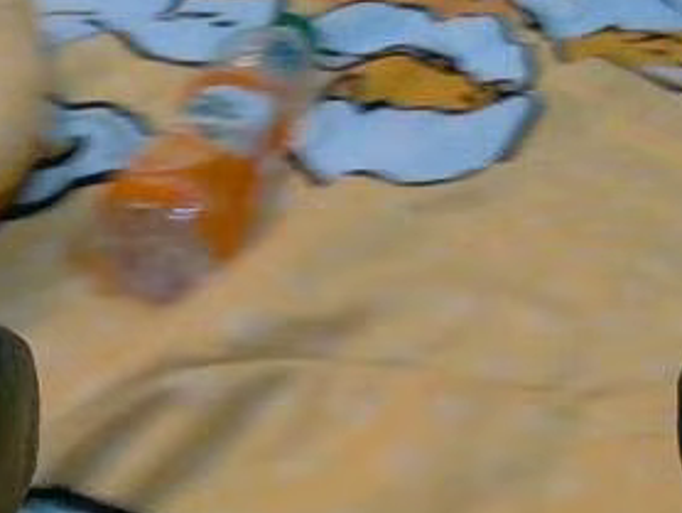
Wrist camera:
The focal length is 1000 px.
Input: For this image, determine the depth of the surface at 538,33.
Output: 64.2 cm.
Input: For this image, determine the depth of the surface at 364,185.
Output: 42.9 cm.
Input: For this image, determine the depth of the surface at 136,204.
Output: 37.3 cm.
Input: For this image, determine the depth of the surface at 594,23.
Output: 68.2 cm.
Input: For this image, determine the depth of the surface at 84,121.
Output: 44.7 cm.
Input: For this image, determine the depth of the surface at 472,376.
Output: 34.8 cm.
